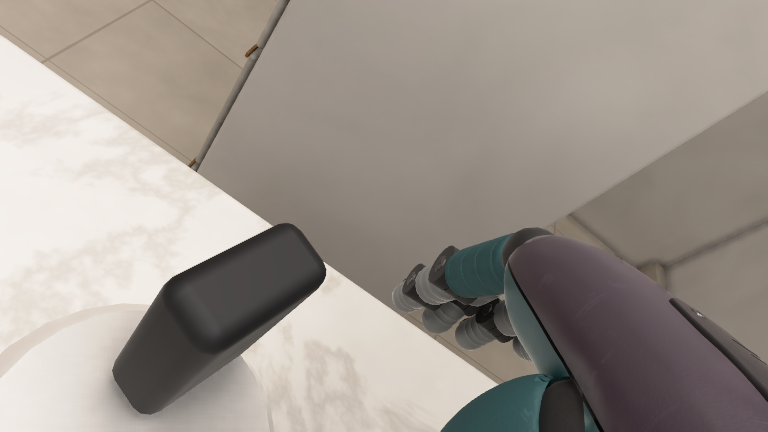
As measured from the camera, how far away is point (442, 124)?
0.670 meters

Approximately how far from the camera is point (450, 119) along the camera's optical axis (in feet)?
2.169

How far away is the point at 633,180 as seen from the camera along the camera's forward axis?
79.55 inches

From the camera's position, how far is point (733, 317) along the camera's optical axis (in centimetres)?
182.7

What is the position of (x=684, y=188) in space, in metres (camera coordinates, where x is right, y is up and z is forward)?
(1.157, 0.106, 1.977)

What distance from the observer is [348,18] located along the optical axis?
0.612 meters

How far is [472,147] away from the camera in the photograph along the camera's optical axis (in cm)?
67.9

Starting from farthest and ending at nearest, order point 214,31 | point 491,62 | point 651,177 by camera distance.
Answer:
1. point 651,177
2. point 214,31
3. point 491,62

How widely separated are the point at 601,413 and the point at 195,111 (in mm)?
1435

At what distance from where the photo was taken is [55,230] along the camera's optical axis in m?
0.294

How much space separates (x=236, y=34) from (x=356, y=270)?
3.437ft

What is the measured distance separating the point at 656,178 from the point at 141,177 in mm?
2048

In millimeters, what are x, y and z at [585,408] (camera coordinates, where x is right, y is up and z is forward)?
(34, -32, 86)

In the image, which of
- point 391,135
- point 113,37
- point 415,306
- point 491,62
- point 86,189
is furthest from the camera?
point 113,37

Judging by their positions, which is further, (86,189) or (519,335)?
(86,189)

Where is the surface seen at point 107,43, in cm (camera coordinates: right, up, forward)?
(-71.4, 44.5, 132.6)

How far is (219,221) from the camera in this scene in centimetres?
35.6

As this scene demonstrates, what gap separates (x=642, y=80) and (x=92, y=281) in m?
0.551

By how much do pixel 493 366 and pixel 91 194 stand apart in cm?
138.4

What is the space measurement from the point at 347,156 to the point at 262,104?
5.60 inches

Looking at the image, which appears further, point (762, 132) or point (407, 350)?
point (762, 132)

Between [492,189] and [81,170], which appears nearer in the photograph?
[81,170]

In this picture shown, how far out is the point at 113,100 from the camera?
1.252 metres
